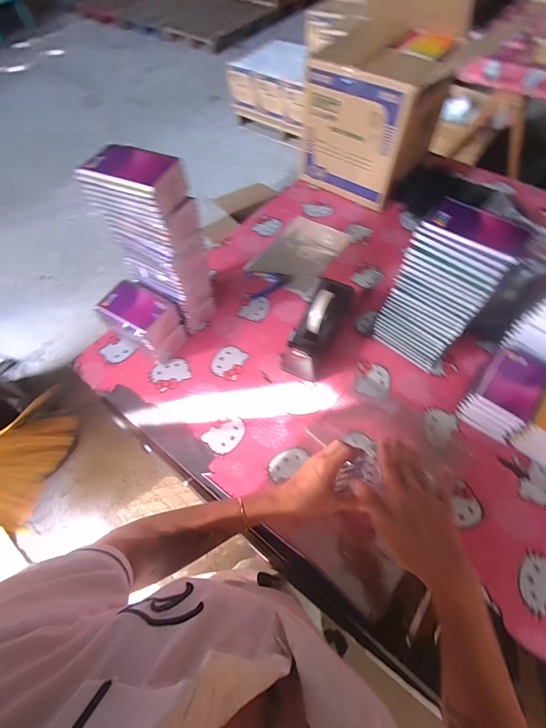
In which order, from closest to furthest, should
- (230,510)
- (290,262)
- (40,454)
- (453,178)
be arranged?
1. (230,510)
2. (290,262)
3. (453,178)
4. (40,454)

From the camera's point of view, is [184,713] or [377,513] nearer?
[184,713]

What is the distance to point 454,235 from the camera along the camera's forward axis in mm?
468

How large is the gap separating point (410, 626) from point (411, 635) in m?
0.011

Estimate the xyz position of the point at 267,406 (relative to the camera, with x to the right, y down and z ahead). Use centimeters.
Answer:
(-1.2, 8.4, 64.7)

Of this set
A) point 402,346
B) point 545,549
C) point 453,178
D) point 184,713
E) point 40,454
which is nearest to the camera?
point 184,713

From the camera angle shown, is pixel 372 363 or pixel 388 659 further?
pixel 372 363

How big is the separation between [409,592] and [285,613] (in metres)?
0.306

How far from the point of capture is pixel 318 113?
2.747ft

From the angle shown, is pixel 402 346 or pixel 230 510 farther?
pixel 402 346

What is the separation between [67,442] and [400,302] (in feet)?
4.512

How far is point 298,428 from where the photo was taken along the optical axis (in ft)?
2.062

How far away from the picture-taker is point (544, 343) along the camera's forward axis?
59.9 cm

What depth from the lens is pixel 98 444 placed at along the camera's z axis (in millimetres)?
1504

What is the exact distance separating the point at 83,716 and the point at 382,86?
41.50 inches

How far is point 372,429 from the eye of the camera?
61.4 cm

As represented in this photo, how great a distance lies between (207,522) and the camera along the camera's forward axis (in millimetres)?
422

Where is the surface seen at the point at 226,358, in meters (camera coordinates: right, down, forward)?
(-0.100, -0.013, 0.708)

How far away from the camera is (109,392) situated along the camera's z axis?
26.66 inches

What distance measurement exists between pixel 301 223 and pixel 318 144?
0.233m

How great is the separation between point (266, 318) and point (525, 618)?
67.5 cm

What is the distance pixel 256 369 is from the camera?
691mm

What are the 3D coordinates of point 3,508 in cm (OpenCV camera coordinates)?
(-99.3, 53.2, 120.0)
